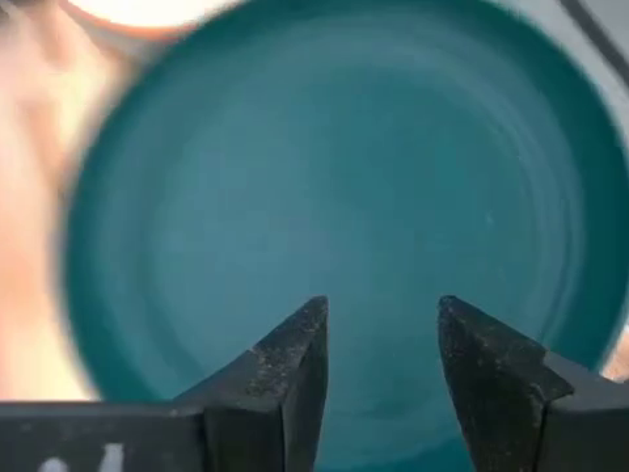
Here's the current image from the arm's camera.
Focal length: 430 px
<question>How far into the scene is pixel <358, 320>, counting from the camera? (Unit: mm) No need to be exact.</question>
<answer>183 mm</answer>
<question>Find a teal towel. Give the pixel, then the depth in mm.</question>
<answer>This image doesn't seem to have a teal towel in it.</answer>
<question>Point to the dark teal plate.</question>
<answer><351, 184></answer>
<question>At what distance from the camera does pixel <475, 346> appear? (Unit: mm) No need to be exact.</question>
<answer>80 mm</answer>
